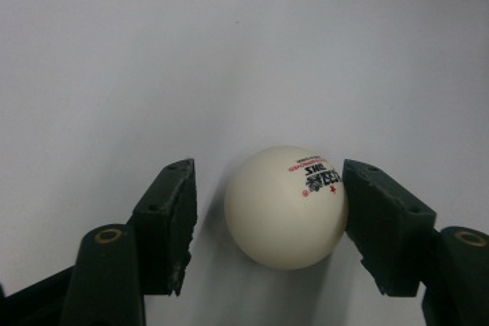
<question>How wide does the hand have to open to take the white ball at (285,197), in inches?</question>
<answer>1.3</answer>
<question>Along the viewing direction, how far away is the white ball at (285,197), in inches?</question>
<answer>3.2</answer>
